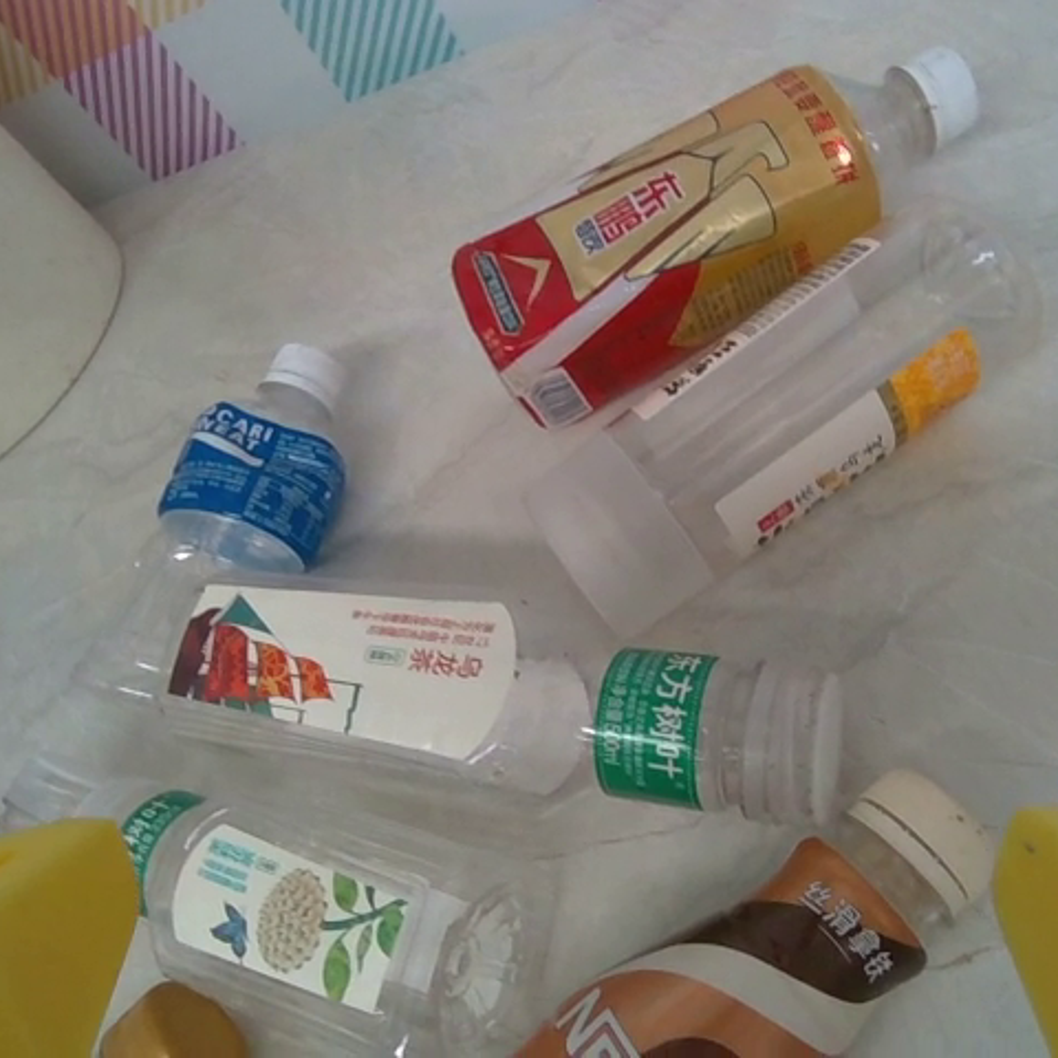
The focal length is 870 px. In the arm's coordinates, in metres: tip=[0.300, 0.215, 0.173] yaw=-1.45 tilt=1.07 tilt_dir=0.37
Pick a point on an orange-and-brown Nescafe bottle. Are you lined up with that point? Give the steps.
Orange-and-brown Nescafe bottle: pixel (781, 979)
Where the gripper would land if it went straight down: (789, 965)
Gap right in the picture: about -0.001 m
Gap up in the picture: about -0.003 m
Picture right, in the arm's axes = (cos(yaw), sin(yaw)) = (cos(-1.45), sin(-1.45)) = (0.121, -0.993)
Picture up, in the arm's axes = (-sin(yaw), cos(yaw)) = (0.993, 0.121)
Move = gap right * picture right + gap up * picture up = -0.001 * (0.121, -0.993) + (-0.003) * (0.993, 0.121) = (-0.003, 0.001) m
Target = tip + move = (0.300, 0.215) + (-0.003, 0.001) = (0.297, 0.216) m
Length of the move = sqrt((-0.003)^2 + 0.001^2) = 0.003 m
Lined up (within 0.02 m)? 0.003 < 0.02, so yes
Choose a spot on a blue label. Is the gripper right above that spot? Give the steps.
Blue label: pixel (245, 468)
Where the gripper would land if it went straight down: (789, 965)
Gap right in the picture: about -0.173 m
Gap up in the picture: about 0.173 m
Picture right, in the arm's axes = (cos(yaw), sin(yaw)) = (cos(-1.45), sin(-1.45)) = (0.121, -0.993)
Picture up, in the arm's axes = (-sin(yaw), cos(yaw)) = (0.993, 0.121)
Move = gap right * picture right + gap up * picture up = -0.173 * (0.121, -0.993) + 0.173 * (0.993, 0.121) = (0.151, 0.193) m
Target = tip + move = (0.300, 0.215) + (0.151, 0.193) = (0.451, 0.408) m
Length of the move = sqrt(0.151^2 + 0.193^2) = 0.245 m
Lined up (within 0.02 m)? 0.245 >= 0.02, so no
